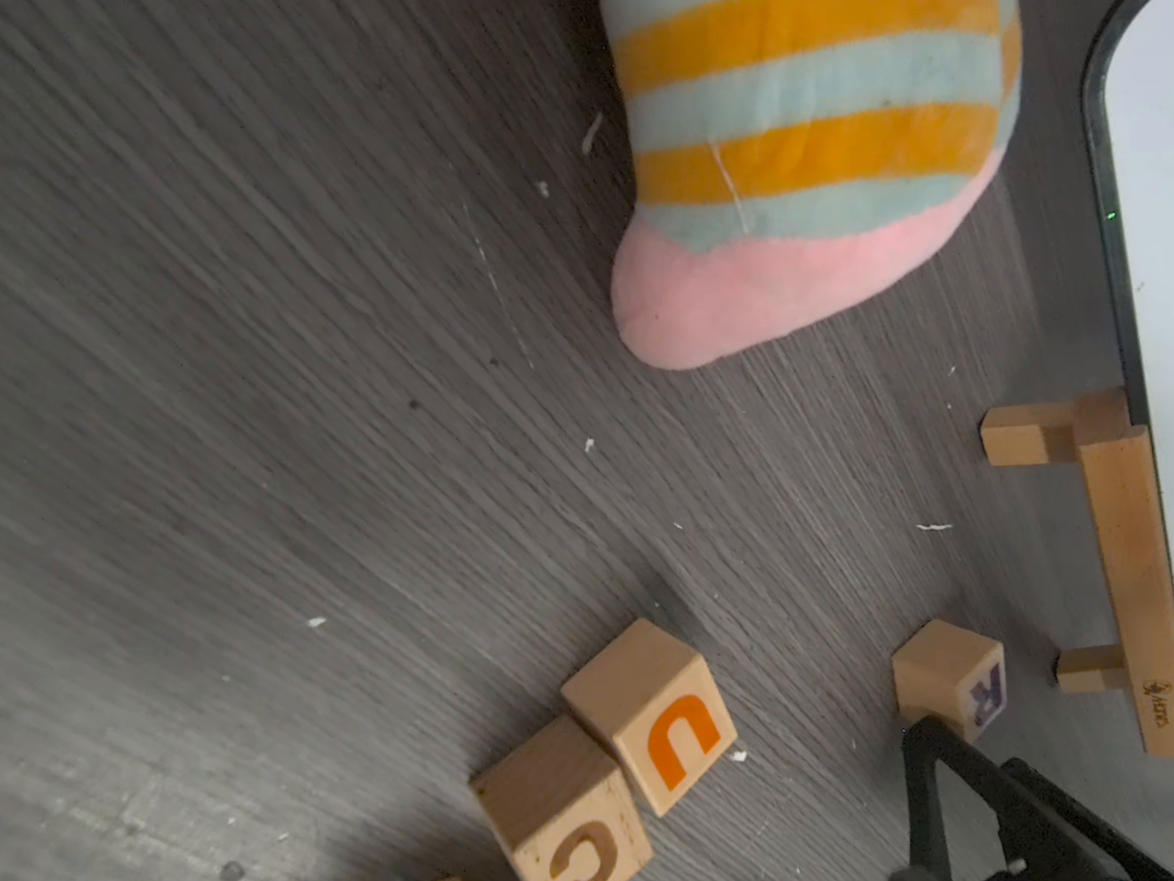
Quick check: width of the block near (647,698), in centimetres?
It measures about 3.9 cm.
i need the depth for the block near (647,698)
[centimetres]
About 15.9 cm from the camera.
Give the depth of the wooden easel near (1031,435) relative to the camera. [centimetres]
25.6 cm from the camera.
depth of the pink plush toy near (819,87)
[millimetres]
The camera is 105 mm from the pink plush toy near (819,87).
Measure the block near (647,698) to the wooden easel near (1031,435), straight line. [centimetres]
Close to 19.1 cm.
